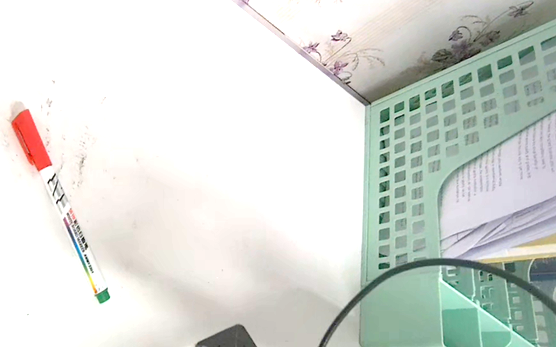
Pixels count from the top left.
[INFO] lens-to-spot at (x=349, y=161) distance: 59.9 cm
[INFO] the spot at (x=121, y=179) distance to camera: 33.6 cm
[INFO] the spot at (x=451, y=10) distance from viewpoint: 59.4 cm
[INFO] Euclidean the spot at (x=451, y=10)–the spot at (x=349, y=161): 21.2 cm
